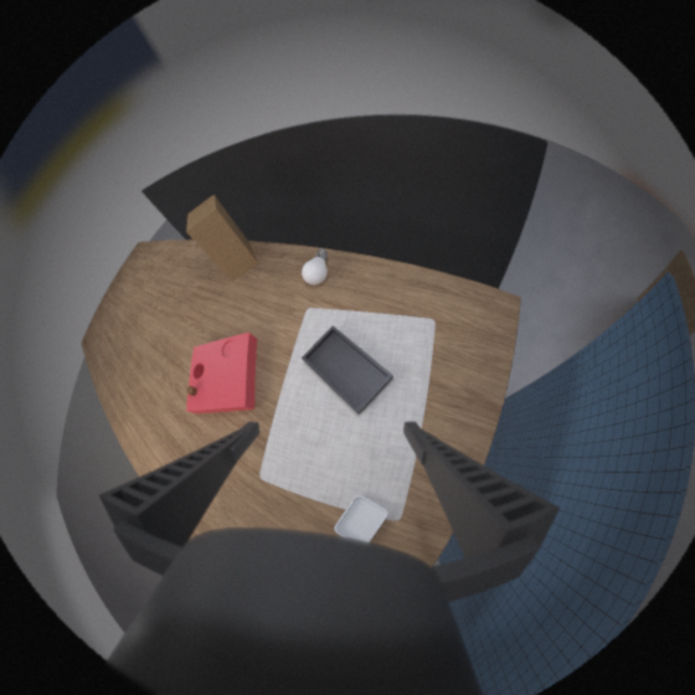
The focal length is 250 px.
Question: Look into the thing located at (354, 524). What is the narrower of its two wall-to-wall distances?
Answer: ~5.5 cm

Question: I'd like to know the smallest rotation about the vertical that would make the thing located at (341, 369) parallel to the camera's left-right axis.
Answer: ~45°

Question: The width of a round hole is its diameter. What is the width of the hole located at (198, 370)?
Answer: ~3.8 cm

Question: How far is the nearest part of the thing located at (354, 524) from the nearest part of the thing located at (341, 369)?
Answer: ~13.1 cm

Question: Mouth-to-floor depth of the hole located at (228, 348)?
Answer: ~0.4 cm

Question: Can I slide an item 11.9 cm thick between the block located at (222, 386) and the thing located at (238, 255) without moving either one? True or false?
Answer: True

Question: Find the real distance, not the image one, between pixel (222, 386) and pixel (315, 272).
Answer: ~29.5 cm

